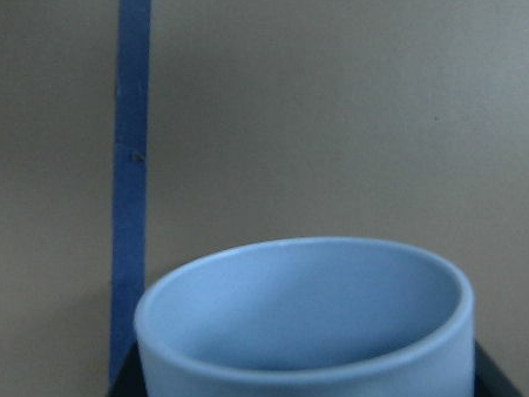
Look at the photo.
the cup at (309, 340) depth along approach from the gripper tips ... 1 cm
